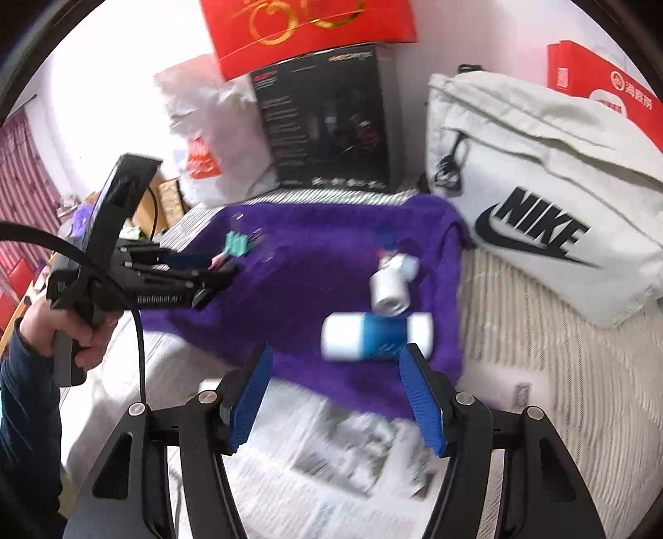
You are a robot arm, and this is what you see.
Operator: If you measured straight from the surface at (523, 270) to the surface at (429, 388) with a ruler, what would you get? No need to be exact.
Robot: 22 cm
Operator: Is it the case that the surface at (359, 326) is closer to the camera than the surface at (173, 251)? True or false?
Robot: True
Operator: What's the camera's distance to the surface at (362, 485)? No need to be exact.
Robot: 13 cm
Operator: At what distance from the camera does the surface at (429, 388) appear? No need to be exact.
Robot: 8 cm
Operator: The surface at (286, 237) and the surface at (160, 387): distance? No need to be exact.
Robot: 24 cm
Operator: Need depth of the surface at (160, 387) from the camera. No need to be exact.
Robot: 20 cm
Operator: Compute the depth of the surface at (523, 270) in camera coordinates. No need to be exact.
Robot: 22 cm
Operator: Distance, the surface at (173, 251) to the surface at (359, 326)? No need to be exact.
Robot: 20 cm
